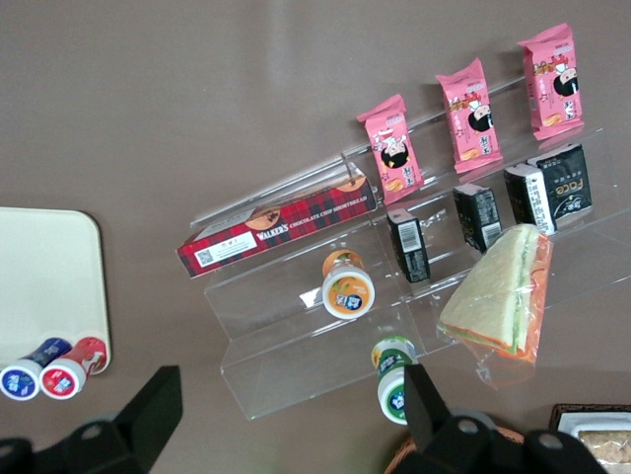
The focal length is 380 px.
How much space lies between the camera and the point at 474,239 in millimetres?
432

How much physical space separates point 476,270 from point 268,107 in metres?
0.337

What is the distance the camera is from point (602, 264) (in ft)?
1.878

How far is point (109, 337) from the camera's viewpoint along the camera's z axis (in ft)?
1.967

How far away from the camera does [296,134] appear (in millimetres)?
525

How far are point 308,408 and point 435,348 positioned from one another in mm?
292

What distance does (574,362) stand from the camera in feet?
2.021

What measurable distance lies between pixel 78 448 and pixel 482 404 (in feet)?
2.229

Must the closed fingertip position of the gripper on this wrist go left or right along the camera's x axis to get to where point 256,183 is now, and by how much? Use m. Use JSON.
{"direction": "left", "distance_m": 0.080}

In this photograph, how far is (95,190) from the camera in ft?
1.783

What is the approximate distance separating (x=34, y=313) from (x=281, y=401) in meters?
0.429

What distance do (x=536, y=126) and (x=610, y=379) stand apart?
17.88 inches

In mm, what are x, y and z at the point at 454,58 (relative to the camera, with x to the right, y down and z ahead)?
(179, -238, 502)

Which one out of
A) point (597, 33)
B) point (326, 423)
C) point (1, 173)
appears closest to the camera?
point (597, 33)

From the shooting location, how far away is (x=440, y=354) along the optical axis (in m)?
0.612

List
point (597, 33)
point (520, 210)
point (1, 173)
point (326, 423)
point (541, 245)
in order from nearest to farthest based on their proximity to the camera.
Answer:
point (541, 245)
point (520, 210)
point (597, 33)
point (1, 173)
point (326, 423)

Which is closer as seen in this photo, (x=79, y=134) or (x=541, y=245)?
(x=541, y=245)

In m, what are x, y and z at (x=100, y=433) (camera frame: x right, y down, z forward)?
(-0.055, 0.049, 0.095)

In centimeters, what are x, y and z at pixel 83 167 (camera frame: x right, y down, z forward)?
(-33.6, -10.0, 53.6)

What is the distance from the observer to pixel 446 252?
0.559m

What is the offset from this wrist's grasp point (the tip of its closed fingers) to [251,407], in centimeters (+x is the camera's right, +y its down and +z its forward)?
(-7.3, 15.4, 30.7)

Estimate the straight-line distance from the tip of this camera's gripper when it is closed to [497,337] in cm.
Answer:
23.1

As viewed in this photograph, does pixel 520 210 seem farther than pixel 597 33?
No

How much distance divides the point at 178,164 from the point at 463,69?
39.7 centimetres

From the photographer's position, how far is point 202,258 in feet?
1.480

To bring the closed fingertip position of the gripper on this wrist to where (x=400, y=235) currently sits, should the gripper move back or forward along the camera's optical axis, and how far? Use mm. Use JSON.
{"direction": "forward", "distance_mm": 259}

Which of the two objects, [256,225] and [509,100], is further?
[509,100]
